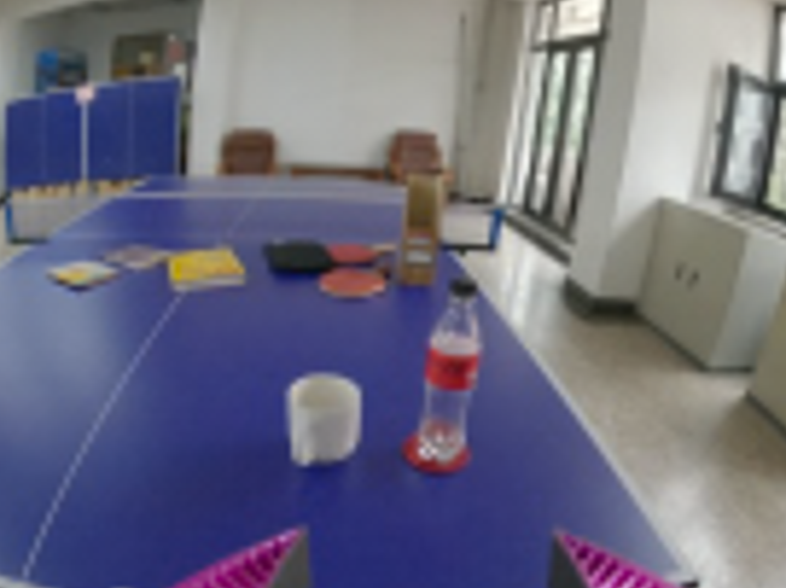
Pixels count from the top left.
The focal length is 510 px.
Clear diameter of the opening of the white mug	8.2 centimetres
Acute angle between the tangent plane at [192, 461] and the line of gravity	90 degrees
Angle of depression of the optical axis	20 degrees
